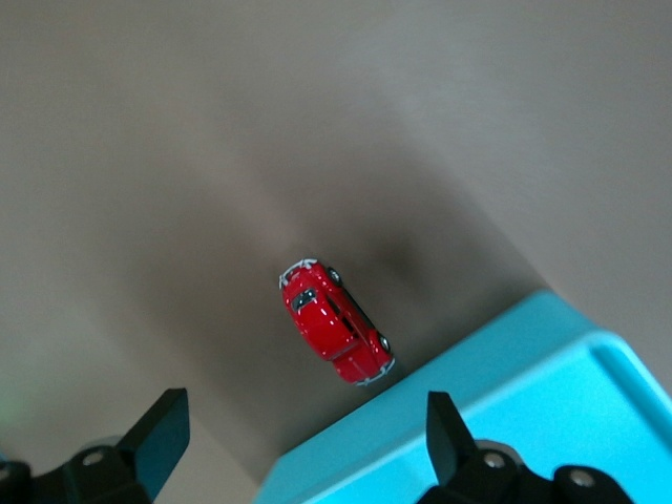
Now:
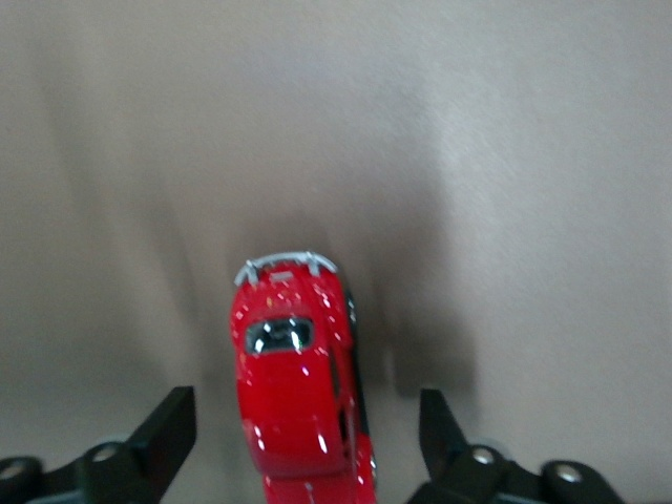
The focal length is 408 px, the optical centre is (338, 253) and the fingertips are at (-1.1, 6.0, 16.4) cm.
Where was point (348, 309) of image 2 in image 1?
[331, 275]
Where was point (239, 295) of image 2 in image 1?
[283, 292]
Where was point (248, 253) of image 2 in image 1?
[279, 272]
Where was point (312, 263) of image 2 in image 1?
[305, 263]
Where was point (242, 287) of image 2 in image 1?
[282, 288]
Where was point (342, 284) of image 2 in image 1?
[326, 267]
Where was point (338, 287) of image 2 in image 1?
[321, 267]
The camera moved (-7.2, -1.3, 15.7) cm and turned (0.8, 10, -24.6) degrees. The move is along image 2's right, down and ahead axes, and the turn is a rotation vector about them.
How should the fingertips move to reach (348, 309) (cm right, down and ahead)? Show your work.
Same point in image 1: (331, 275)
Lens distortion: small
With the camera's turn undone = (331, 275) rotated by (-0.8, -10, 24.6) degrees = (251, 261)
Disparity in x = 251 - 348 = -97 px
Pixels from centre = 251 - 338 = -87 px
Depth = (focal length * move right - pixels from centre * move ahead) / disparity = (408 * (-7.2) - (-87) * 15.7) / (-97) = (-2937.6 - (-1365.9)) / (-97) = -1571.7 / (-97) = 16.2 cm
Right of the camera = (x - centre x) * depth / focal length = (348 - 338) * 16.2 / 408 = 0.4 cm
Down from the camera = (y - centre y) * depth / focal length = (309 - 253) * 16.2 / 408 = 2.2 cm
From the fingertips = (right, down, depth) - fingertips = (0.4, 2.2, 16.2) - (-1.1, 6.0, 16.4) = (1.5, -3.8, -0.2) cm
Between the fingers? no
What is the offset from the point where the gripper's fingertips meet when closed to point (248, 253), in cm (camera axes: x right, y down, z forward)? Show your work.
Same point in image 1: (279, 272)
Lens distortion: small
With the camera's turn undone = (279, 272) rotated by (-0.8, -10, 24.6) degrees = (202, 236)
Disparity in x = 202 - 248 = -46 px
Pixels from centre = 202 - 338 = -136 px
Depth = (focal length * move right - pixels from centre * move ahead) / disparity = (408 * (-7.2) - (-136) * 15.7) / (-46) = (-2937.6 - (-2135.2)) / (-46) = -802.4 / (-46) = 17.4 cm
Right of the camera = (x - centre x) * depth / focal length = (248 - 338) * 17.4 / 408 = -3.8 cm
Down from the camera = (y - centre y) * depth / focal length = (253 - 253) * 17.4 / 408 = 0.0 cm
From the fingertips = (right, down, depth) - fingertips = (-3.8, 0.0, 17.4) - (-1.1, 6.0, 16.4) = (-2.7, -6.0, 1.0) cm
Between the fingers? no
